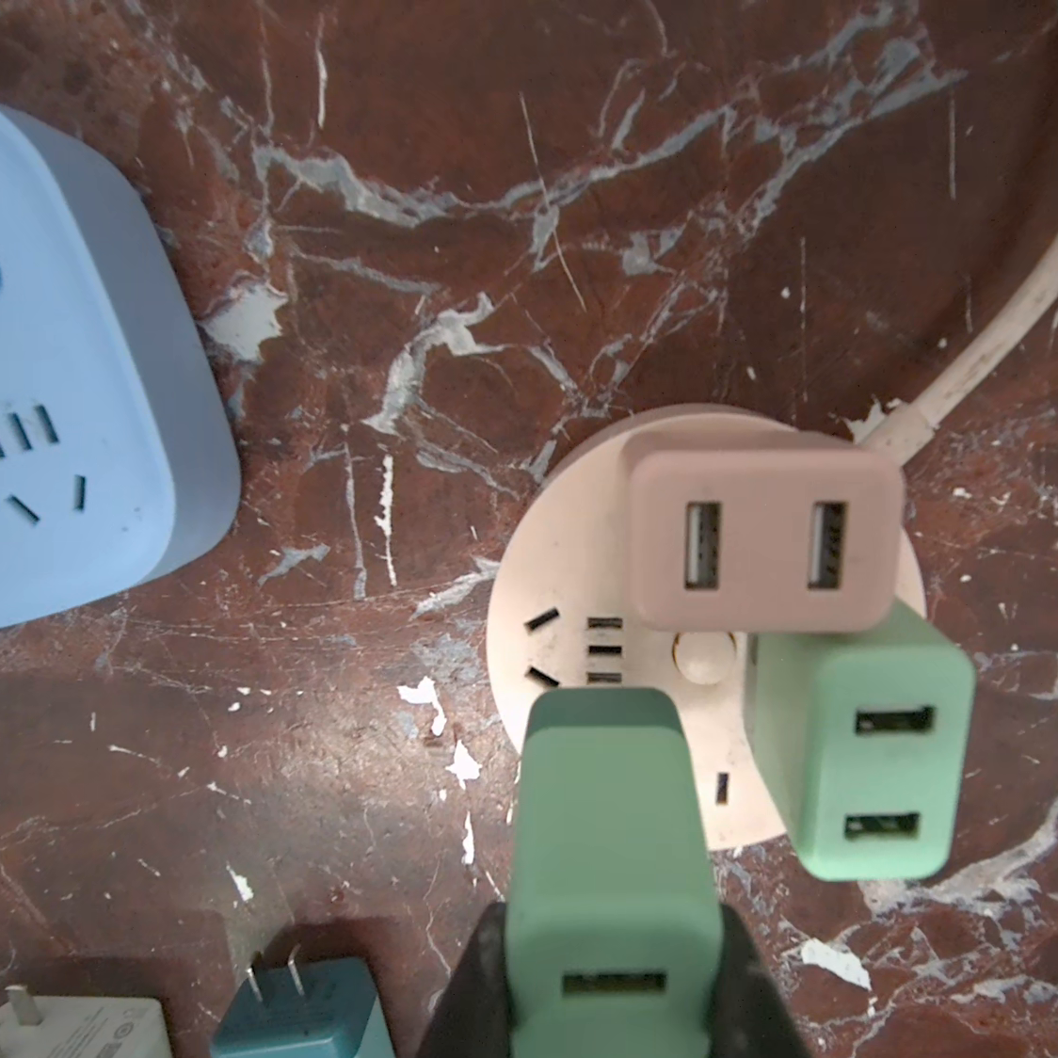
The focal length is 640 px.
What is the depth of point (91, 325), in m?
0.128
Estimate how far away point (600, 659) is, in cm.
14.7
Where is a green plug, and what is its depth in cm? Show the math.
Pixel: (610, 900)
Opposite edges: (507, 908), (718, 908)
Apparent size = 718 - 507 = 211 px
Actual size ≈ 2.5 cm
Depth = focal length * actual size / apparent size = 640 * 2.5 / 211 = 7.6 cm
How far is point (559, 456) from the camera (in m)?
0.164
